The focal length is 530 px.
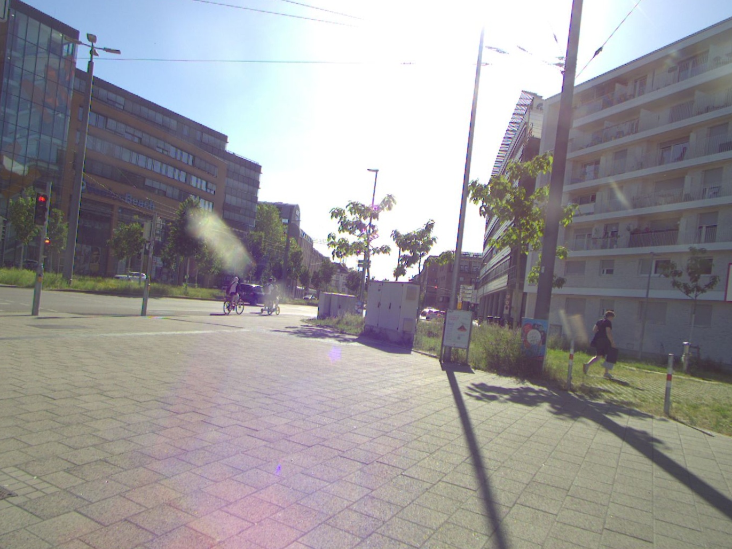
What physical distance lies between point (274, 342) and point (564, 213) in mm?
8294

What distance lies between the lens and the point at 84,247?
71485 mm

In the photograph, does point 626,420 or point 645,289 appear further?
point 645,289

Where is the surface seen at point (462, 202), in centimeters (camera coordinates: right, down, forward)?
(233, -169, 1310)

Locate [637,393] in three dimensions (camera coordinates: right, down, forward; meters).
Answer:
(5.57, 2.38, 11.06)

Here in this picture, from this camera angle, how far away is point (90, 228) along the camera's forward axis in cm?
7225

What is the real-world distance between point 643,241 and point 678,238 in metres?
2.61

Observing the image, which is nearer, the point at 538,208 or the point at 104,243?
the point at 538,208

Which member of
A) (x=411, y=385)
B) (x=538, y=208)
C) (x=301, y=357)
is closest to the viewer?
(x=411, y=385)

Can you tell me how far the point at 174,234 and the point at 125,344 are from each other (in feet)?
90.3

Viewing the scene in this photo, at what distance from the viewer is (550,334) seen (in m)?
12.0

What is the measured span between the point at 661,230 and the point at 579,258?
23.9 feet

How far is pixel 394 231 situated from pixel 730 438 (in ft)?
88.9

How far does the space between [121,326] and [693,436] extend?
40.4 ft

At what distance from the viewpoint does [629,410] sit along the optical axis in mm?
8711

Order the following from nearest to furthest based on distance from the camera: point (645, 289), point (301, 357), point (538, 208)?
point (301, 357) < point (538, 208) < point (645, 289)

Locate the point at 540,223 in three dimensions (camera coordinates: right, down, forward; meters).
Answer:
(4.78, -1.34, 14.92)

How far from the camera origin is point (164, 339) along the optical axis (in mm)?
11406

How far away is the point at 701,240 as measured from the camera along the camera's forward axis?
1386 inches

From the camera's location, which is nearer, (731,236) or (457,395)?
(457,395)

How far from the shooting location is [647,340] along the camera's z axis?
127 ft

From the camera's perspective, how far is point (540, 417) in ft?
23.5

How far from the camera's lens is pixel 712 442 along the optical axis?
272 inches
